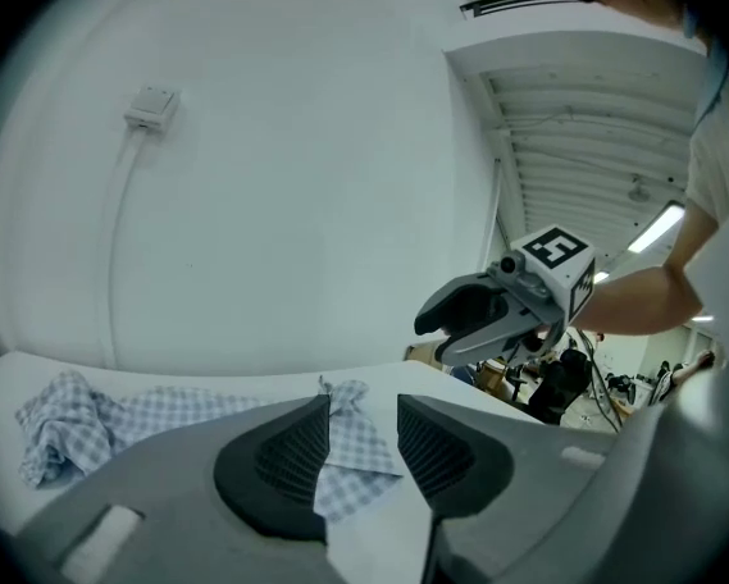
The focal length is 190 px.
Q: depth from camera for the surface at [464, 270]
Answer in centimeters. A rough figure will do. Tell me briefly.
A: Around 128 centimetres.
Q: distance camera the surface at [524, 208]
Answer in centimeters. A rough figure will do. Tell me briefly.
A: Roughly 218 centimetres.
Q: Is the separation between the surface at [415, 250] and the camera under 43 centimetres? (yes/no)
A: No
Q: Order the surface at [374, 158] and the surface at [401, 323] by distance to the camera: which is closest? Answer in a sentence.
A: The nearer one is the surface at [374, 158].
Q: distance camera the surface at [222, 295]
Answer in centimeters. A rough figure will do. Tell me briefly.
A: Roughly 37 centimetres from the viewpoint.
